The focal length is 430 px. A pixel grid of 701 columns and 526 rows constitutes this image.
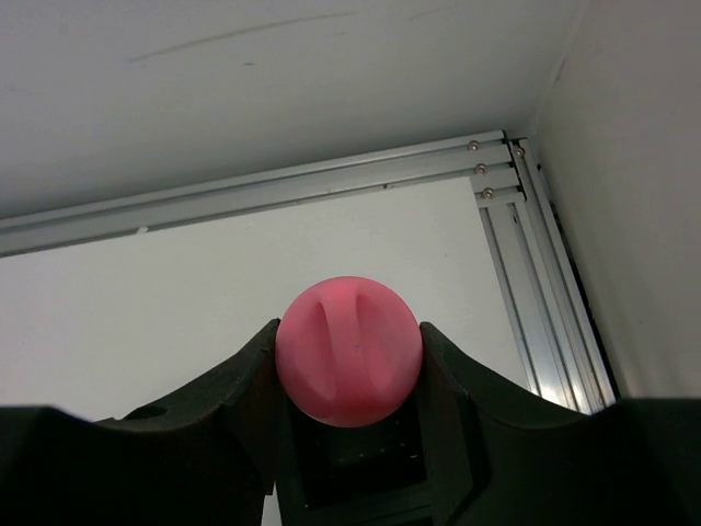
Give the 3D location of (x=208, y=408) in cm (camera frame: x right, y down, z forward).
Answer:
(-2.7, 2.5, 7.6)

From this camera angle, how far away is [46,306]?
41.9 cm

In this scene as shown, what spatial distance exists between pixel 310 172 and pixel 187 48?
0.567ft

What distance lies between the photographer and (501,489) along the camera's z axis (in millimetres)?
61

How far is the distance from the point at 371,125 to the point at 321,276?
0.172m

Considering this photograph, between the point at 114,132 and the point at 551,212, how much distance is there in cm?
44.5

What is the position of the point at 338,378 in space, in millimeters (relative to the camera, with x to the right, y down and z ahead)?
(-5, 29, 114)

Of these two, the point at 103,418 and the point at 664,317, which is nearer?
the point at 664,317

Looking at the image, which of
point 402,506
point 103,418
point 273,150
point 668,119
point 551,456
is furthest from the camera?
point 273,150

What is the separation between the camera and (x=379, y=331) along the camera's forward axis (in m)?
0.120

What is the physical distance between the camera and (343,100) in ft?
1.365

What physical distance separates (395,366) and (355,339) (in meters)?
0.013

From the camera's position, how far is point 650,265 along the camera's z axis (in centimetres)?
34.6

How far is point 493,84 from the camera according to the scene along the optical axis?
1.415ft

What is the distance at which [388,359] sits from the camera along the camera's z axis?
11.7cm

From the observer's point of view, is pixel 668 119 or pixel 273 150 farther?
pixel 273 150

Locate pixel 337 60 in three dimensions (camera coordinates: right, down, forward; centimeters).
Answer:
(-1.8, -18.0, 37.2)

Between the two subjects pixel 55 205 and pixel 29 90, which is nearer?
pixel 29 90

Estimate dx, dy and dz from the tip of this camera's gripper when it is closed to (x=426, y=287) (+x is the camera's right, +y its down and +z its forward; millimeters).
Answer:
(67, -3, 261)

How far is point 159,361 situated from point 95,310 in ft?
0.280

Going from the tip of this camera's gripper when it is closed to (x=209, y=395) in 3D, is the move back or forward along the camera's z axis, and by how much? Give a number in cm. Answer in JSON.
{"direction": "back", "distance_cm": 6.5}

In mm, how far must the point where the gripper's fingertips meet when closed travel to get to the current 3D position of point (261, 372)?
51

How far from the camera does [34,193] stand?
45.8cm

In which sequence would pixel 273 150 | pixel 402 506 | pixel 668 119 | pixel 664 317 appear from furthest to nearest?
pixel 273 150, pixel 664 317, pixel 668 119, pixel 402 506

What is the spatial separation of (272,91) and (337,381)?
344mm

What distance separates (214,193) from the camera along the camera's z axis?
1.533 ft

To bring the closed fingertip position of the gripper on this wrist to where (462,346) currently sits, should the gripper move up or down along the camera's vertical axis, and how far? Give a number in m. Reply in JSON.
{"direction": "down", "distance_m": 0.050}
